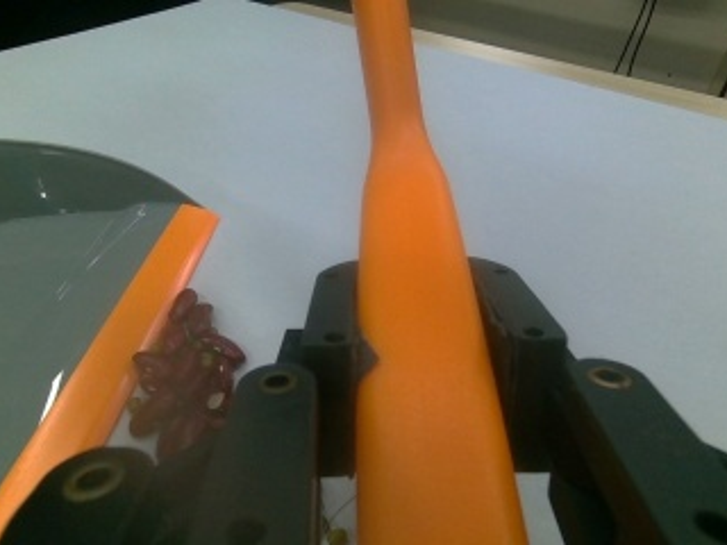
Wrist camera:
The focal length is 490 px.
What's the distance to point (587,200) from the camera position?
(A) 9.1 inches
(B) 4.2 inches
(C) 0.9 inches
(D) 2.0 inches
A
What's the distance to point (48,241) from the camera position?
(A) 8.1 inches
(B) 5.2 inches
A
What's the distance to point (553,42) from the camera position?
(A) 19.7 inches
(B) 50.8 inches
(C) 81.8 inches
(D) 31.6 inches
B
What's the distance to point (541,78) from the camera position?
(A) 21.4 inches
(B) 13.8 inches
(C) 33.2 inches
B
